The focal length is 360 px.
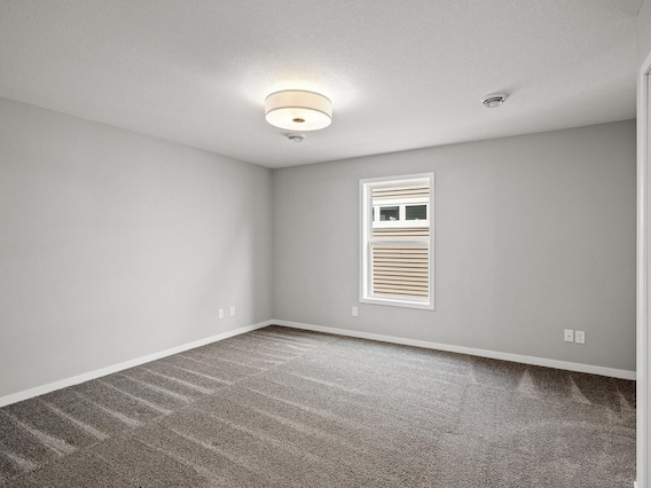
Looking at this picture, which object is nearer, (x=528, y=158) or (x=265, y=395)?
(x=265, y=395)

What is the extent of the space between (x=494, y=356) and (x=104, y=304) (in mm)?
4197

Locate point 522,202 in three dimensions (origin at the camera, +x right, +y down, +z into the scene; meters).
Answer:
(2.14, -0.46, 3.87)

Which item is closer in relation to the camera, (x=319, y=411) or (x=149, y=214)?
(x=319, y=411)

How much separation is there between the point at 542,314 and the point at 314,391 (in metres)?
2.54

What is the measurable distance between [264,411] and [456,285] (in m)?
2.64

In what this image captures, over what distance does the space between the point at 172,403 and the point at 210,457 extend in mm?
923

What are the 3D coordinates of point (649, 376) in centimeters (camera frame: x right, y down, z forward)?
(149, 61, 162)

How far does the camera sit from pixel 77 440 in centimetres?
243

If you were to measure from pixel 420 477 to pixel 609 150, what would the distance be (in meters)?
3.47

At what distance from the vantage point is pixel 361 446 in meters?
2.33

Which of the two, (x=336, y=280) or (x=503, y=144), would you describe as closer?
(x=503, y=144)

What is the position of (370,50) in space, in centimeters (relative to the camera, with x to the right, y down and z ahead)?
(28, -119, 222)

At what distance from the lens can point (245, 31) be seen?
204cm

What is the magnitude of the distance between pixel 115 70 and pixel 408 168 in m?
3.28

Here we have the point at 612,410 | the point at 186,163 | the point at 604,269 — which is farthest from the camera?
the point at 186,163

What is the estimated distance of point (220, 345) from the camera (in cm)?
461

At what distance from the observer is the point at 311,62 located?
2374 millimetres

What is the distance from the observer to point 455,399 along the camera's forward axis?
301cm

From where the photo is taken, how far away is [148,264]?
4056 millimetres

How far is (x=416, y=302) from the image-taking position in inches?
182

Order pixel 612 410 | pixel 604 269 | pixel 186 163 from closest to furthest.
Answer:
1. pixel 612 410
2. pixel 604 269
3. pixel 186 163

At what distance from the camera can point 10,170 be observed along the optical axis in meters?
3.01
